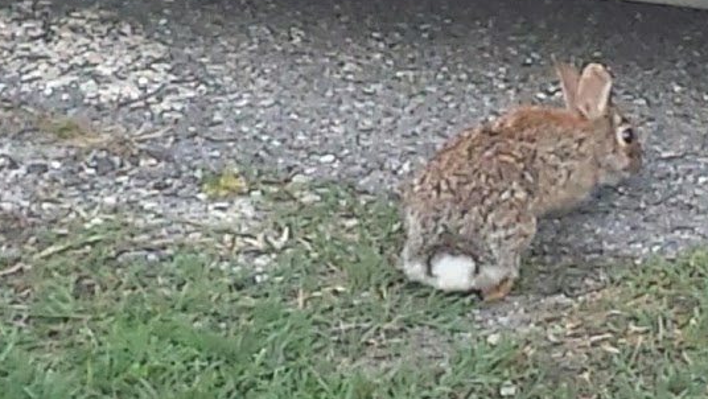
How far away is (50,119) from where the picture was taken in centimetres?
433

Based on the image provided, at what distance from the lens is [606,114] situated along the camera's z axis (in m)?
4.01

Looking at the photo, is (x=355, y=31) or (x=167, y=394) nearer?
(x=167, y=394)

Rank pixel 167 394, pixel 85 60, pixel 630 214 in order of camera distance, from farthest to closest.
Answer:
pixel 85 60 → pixel 630 214 → pixel 167 394

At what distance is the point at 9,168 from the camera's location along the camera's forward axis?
4111 millimetres

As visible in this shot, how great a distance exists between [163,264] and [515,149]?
64cm

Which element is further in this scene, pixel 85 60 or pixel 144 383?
pixel 85 60

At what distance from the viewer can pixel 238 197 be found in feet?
13.1

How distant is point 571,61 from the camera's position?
463 centimetres

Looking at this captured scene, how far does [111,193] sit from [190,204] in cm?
15

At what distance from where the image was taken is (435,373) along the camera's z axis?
11.1 ft

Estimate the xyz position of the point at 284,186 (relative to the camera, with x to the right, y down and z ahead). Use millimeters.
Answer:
(-126, -23, 4022)

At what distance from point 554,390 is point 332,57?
4.83ft

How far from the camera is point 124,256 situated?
3.76 m

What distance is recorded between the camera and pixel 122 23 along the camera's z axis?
4.83 meters

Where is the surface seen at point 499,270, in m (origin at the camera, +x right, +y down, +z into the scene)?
(0.24, 0.12, 3.58)

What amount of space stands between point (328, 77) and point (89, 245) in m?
0.89

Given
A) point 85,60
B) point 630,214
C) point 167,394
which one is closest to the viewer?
point 167,394

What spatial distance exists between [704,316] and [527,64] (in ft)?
4.02

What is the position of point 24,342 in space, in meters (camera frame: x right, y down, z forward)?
(-0.52, 0.22, 3.49)

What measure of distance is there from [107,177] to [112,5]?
3.11 ft

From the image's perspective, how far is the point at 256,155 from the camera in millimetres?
4168

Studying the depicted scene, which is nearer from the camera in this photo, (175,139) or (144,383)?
(144,383)
